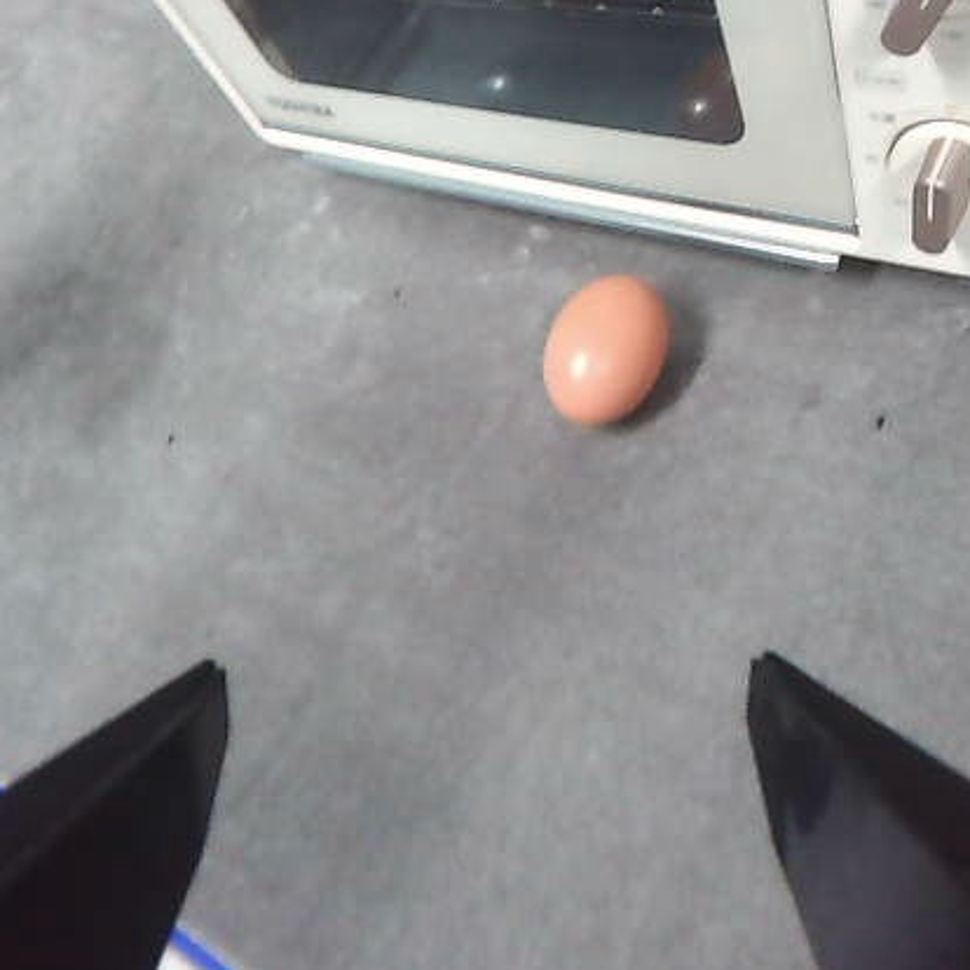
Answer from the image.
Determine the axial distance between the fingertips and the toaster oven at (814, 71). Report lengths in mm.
The toaster oven at (814, 71) is 214 millimetres ahead.
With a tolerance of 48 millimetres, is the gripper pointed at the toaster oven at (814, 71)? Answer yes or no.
no
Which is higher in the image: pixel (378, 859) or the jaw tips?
In the image, the jaw tips appear higher than pixel (378, 859).
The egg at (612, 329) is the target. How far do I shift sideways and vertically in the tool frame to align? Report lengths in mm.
You'd move 44 millimetres right and 28 millimetres down.
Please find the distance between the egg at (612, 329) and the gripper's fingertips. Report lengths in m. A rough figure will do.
Around 0.27 metres, I'd say.
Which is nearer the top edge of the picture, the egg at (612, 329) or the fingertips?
The egg at (612, 329) is closer to the top edge than the fingertips.
